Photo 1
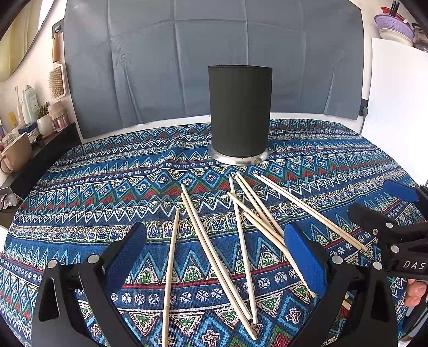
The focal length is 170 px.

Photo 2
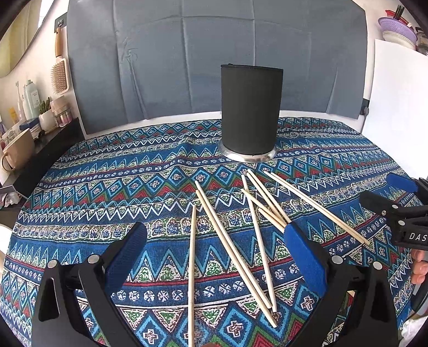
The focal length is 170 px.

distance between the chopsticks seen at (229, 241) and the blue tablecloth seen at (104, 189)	220 mm
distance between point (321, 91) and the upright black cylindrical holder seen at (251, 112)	489 mm
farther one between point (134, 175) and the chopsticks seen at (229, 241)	point (134, 175)
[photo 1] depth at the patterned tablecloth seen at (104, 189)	243 mm
